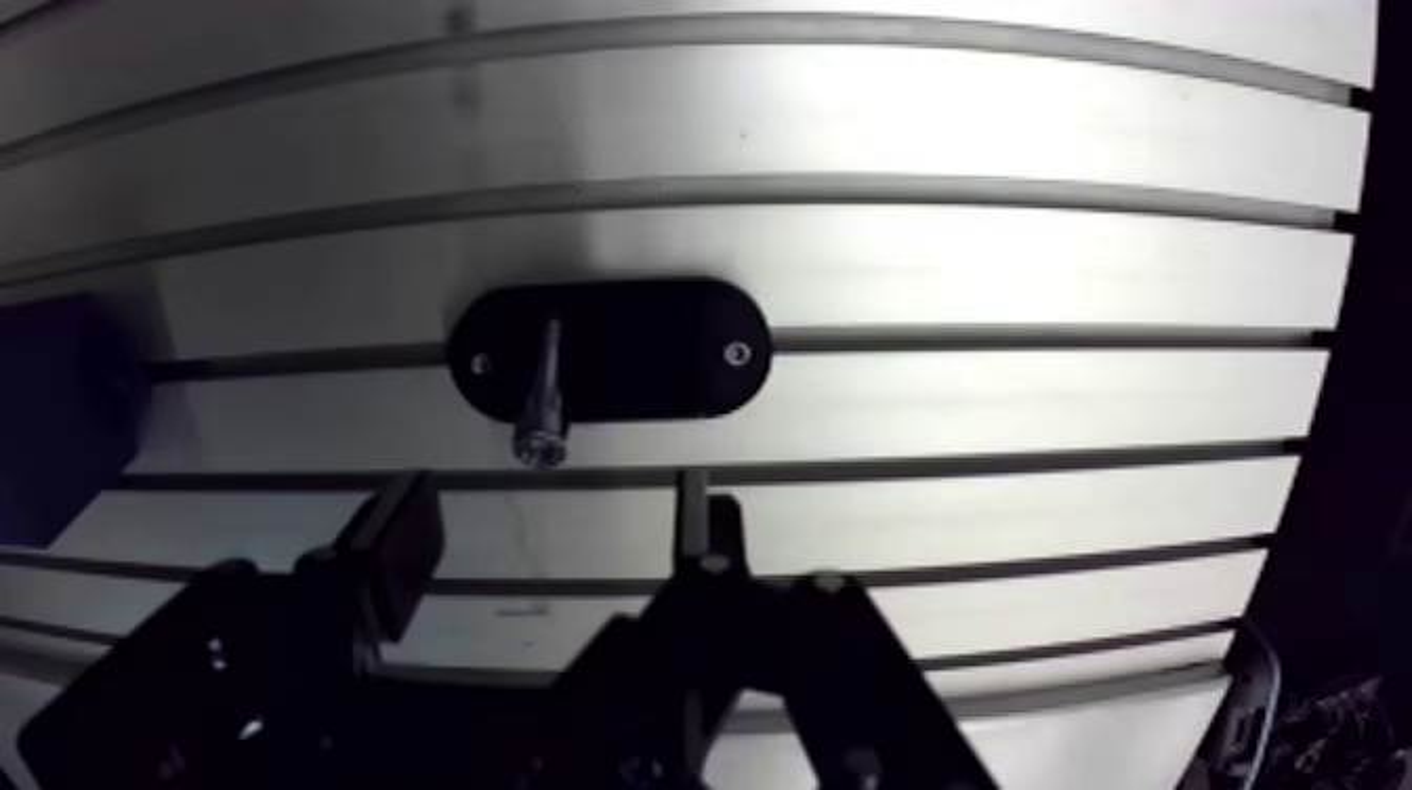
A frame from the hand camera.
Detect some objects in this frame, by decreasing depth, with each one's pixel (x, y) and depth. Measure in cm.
- black oval mounting plate: [652, 349], 24.8 cm
- dark blue box: [74, 396], 23.9 cm
- metal peg: [541, 433], 21.4 cm

